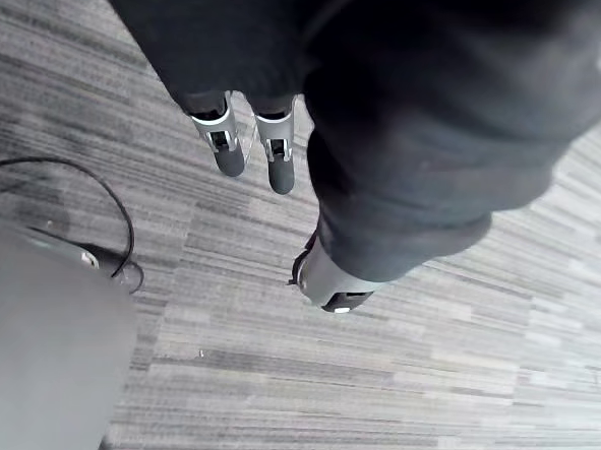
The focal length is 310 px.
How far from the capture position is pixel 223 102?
0.426 ft

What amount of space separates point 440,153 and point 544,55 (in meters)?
0.02

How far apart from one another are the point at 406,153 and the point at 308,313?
0.63 m

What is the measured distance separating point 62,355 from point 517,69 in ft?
0.70

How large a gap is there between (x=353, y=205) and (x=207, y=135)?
110 mm

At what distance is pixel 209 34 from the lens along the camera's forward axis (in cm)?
7.3

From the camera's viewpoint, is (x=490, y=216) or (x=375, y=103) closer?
(x=375, y=103)

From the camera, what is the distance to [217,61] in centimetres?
8.1

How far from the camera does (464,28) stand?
0.154 feet

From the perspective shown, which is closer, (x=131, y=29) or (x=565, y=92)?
(x=565, y=92)

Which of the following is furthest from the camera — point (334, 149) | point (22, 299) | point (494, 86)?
point (22, 299)

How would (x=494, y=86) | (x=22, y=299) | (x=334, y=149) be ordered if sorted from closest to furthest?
1. (x=494, y=86)
2. (x=334, y=149)
3. (x=22, y=299)

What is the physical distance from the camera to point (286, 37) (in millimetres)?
68

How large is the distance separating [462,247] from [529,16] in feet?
0.19

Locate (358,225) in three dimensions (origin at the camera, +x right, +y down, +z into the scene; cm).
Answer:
(1.6, 0.0, 8.3)

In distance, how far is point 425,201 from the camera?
0.230 ft

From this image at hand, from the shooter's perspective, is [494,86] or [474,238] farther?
[474,238]

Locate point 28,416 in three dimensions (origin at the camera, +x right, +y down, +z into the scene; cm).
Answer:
(-12.4, 8.8, 14.6)

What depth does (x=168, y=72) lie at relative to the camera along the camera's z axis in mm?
88

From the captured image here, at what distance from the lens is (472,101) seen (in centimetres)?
5.3

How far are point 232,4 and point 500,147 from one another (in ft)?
0.20

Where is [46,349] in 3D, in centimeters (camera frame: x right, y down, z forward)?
(-12.3, 6.1, 15.6)

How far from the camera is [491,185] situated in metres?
0.07
